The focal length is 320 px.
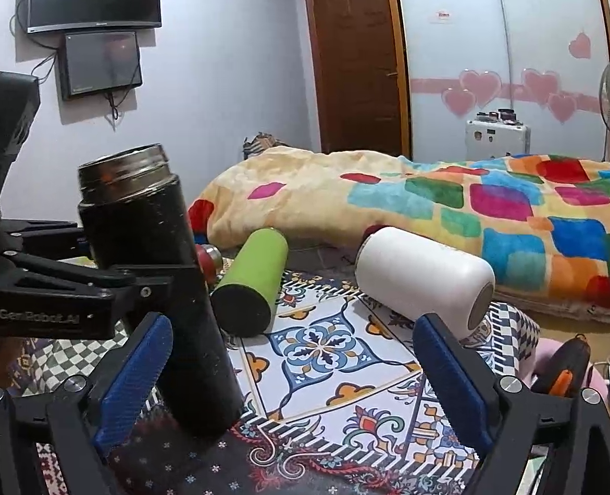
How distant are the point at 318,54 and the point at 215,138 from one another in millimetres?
1476

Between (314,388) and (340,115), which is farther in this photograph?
(340,115)

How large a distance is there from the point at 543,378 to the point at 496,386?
0.40m

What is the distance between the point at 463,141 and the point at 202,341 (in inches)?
84.05

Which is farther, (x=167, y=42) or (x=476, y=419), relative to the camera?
(x=167, y=42)

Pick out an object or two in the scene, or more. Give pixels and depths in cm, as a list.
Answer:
- colourful quilt [483, 220]: 60.8 cm
- patterned cloth [326, 356]: 29.6 cm
- white cup [425, 283]: 27.8 cm
- green cup [251, 288]: 30.7 cm

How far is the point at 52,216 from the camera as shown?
3.365 ft

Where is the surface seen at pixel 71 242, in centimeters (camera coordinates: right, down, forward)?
(-14.6, -0.1, 16.4)

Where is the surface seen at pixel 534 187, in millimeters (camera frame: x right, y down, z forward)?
(626, -153, 701)

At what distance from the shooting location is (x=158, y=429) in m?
0.21

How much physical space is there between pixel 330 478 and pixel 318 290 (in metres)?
0.25

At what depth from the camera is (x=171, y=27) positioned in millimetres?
1349

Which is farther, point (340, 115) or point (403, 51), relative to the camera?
point (340, 115)

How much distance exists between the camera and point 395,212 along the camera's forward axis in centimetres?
61.4

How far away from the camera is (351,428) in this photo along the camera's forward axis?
0.714 feet

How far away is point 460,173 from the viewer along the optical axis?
31.28 inches

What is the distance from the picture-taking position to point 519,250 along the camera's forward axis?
0.53m

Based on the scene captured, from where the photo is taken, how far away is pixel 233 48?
5.987 feet
